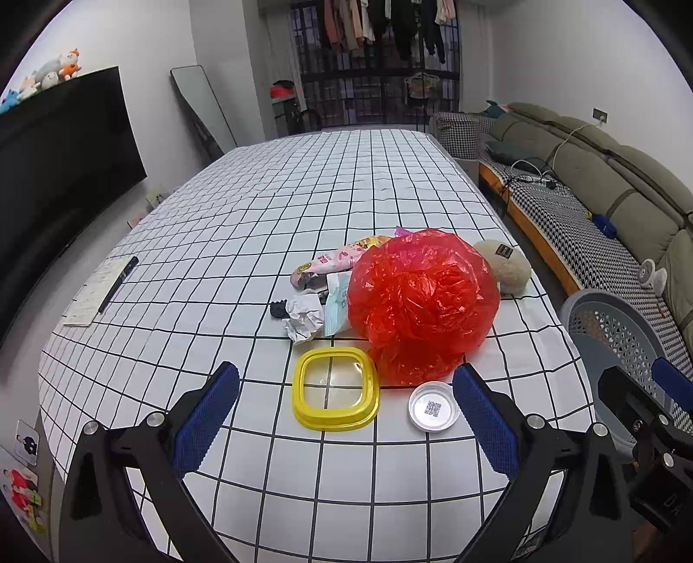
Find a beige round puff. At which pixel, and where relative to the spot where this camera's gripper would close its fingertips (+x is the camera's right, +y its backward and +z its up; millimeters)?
(505, 268), offset (162, -106, 57)

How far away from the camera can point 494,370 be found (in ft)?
0.651

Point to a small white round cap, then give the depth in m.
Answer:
[434, 407], 0.185 m

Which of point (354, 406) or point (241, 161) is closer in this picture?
point (354, 406)

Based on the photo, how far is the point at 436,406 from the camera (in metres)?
0.185

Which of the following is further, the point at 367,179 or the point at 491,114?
the point at 491,114

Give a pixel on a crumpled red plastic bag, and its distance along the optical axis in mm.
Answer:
[422, 305], 169 mm

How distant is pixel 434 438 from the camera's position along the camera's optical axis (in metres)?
0.167

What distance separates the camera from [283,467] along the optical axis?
6.29 inches

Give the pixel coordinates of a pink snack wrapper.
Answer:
(329, 266)

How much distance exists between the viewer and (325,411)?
0.582ft

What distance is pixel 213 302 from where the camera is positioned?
0.958 feet

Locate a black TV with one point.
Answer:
(56,169)

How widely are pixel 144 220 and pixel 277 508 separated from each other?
736 millimetres

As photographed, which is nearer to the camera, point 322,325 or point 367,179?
point 322,325

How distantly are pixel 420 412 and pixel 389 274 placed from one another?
10.8 cm

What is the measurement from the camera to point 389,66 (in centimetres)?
266.1

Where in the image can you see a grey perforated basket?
(615, 333)

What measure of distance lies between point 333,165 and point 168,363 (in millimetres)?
556

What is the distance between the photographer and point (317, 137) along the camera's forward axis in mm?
882

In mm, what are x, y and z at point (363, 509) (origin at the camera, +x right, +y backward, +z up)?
(11, -134, -148)

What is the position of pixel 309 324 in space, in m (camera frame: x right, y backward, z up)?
(-0.033, -0.227, -0.029)

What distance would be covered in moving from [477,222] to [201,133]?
7.594ft
